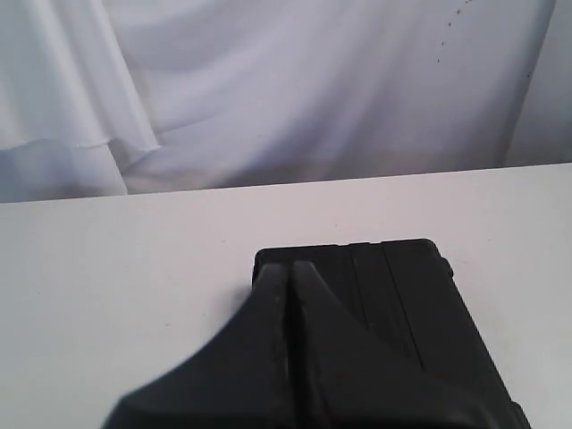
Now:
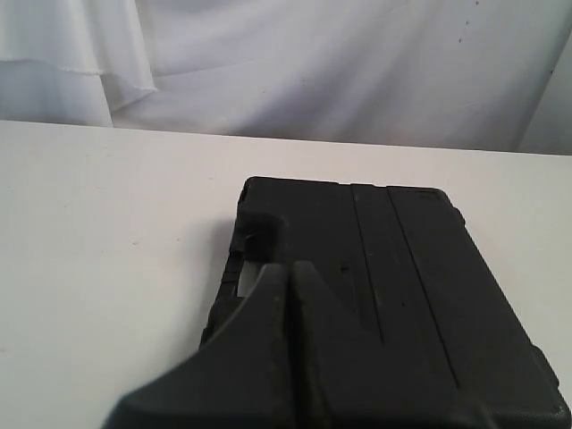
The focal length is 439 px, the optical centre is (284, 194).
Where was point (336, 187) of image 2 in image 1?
[336, 250]
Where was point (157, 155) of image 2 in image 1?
[171, 221]
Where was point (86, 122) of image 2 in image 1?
[99, 190]
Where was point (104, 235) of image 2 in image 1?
[137, 319]
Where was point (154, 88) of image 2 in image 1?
[157, 146]
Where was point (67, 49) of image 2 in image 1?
[73, 127]
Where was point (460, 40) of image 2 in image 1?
[438, 62]
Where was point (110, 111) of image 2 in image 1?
[120, 172]
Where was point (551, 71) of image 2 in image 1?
[530, 77]
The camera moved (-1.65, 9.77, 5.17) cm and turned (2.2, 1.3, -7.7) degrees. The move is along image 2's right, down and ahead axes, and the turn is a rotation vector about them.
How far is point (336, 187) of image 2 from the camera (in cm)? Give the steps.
Match in image 1: (336, 250)
Lens distortion: small
Without the rotation = (336, 250) rotated by (-2.2, -1.3, 7.7) degrees = (317, 273)
Parallax in y = 273 - 187 = 86 px
Pixels from centre = 273 - 194 = 79 px
Depth = (focal length * move down - pixels from centre * move ahead) / parallax = (439 * 9.77 - 79 * 5.17) / 86 = (4289.03 - 408.43) / 86 = 3880.6 / 86 = 45.1 cm
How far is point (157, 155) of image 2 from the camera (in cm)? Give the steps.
Match in image 1: (171, 221)
Lens distortion: small
Without the rotation = (171, 221) rotated by (-2.2, -1.3, 7.7) degrees = (156, 222)
Parallax in y = 222 - 155 = 67 px
Pixels from centre = 222 - 194 = 28 px
Depth = (focal length * move down - pixels from centre * move ahead) / parallax = (439 * 9.77 - 28 * 5.17) / 67 = (4289.03 - 144.76) / 67 = 4144.27 / 67 = 61.9 cm
